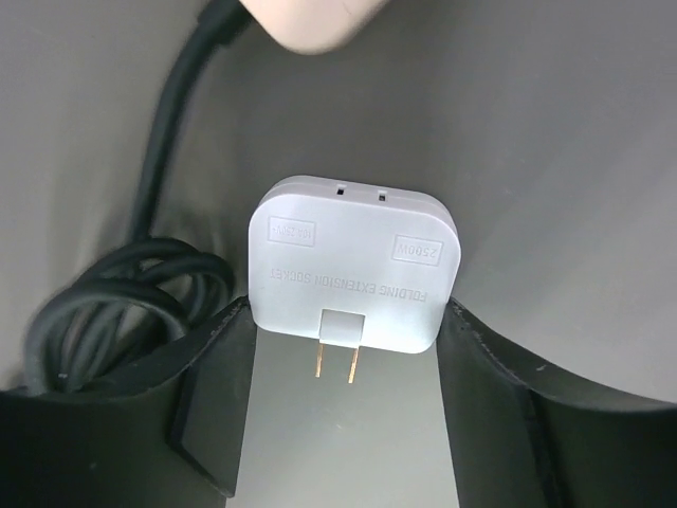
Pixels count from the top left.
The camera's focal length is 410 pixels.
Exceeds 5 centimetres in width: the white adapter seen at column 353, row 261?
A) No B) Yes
B)

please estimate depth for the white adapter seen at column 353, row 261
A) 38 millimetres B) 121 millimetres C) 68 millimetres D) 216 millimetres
B)

